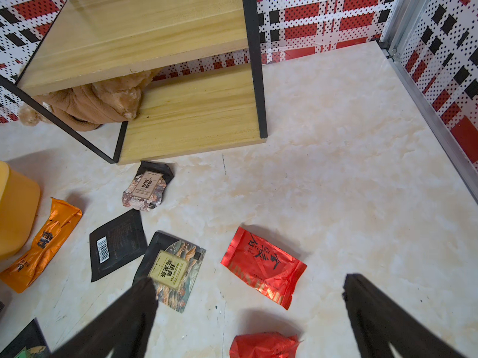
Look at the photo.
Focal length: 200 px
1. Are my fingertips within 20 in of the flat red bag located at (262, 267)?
yes
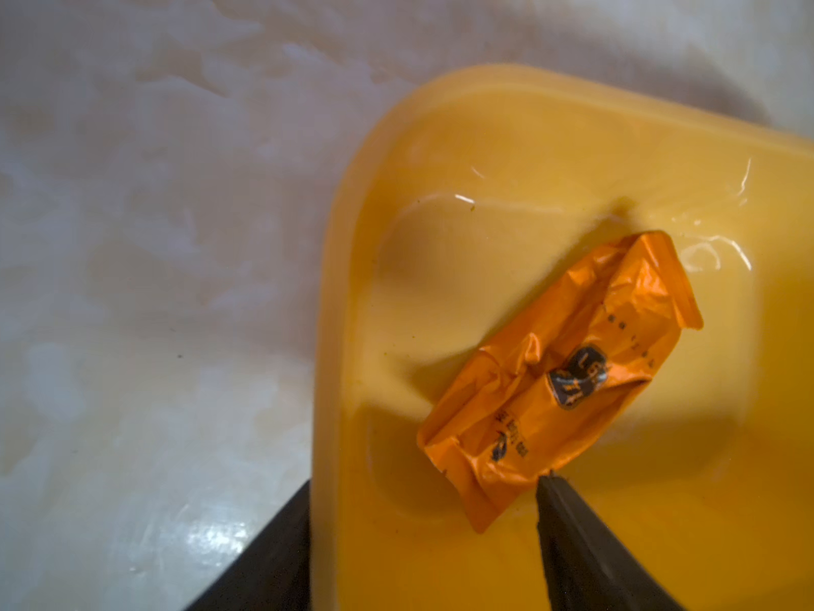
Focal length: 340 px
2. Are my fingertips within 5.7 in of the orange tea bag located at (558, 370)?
yes
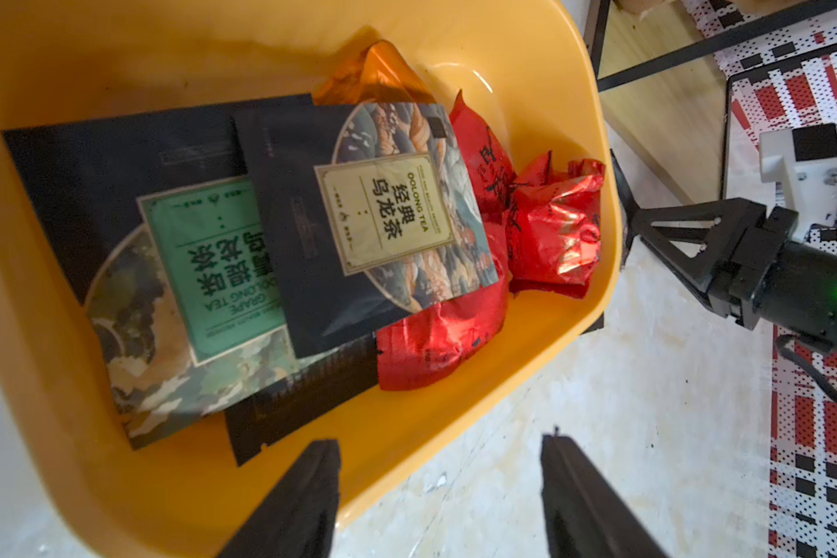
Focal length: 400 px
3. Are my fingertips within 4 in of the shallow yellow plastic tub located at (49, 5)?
no
